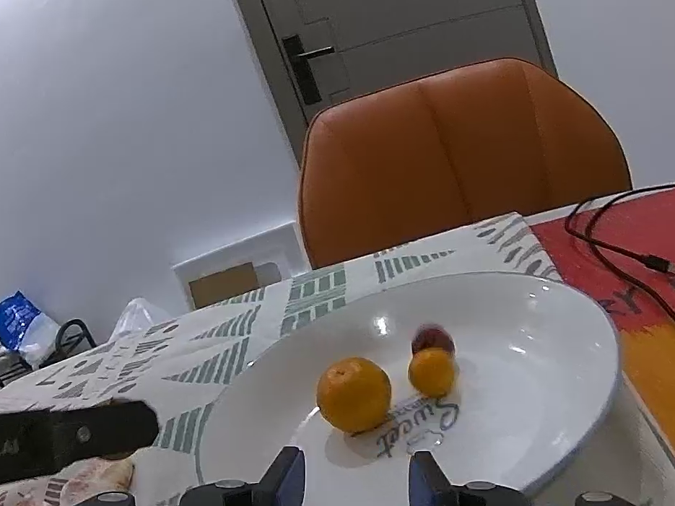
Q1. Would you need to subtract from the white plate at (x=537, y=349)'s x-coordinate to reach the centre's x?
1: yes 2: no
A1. 1

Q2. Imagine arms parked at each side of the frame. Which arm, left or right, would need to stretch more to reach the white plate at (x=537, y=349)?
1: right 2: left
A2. 2

